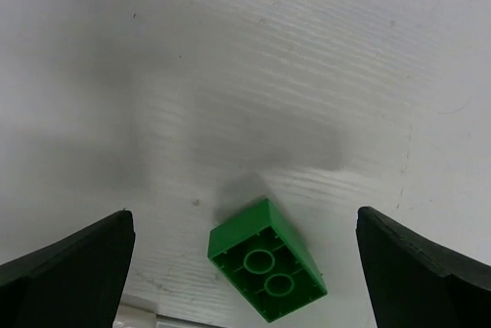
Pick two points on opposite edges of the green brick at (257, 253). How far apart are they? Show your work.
True size ≈ 5.0 cm
Endpoints: (236, 215), (290, 311)
Size in pixels = √((290 - 236)² + (311 - 215)²) = 110 px
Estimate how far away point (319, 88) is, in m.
0.15
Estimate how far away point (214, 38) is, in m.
0.14
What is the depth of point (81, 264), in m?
0.10
